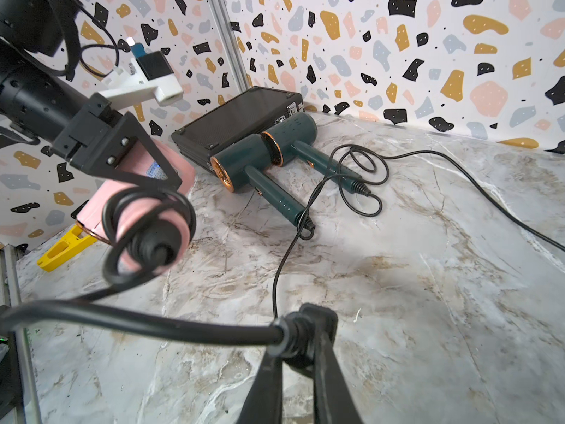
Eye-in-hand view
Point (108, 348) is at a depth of 33.7 cm.
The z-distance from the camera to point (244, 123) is 56.5 cm.
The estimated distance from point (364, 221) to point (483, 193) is 18.4 cm.
